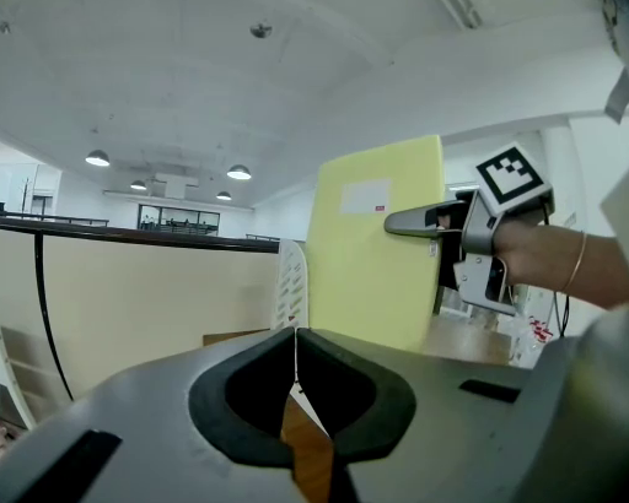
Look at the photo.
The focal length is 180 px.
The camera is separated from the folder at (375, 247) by 25.8 centimeters.
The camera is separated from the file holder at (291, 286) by 34.6 centimeters.
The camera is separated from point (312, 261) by 33.6 centimeters.
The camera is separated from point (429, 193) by 21.9 centimeters.
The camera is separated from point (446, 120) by 148.5 centimeters.
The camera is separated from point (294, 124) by 335.2 centimeters.
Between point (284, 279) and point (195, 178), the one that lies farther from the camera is point (195, 178).
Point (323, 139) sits 302.0 centimeters from the camera.
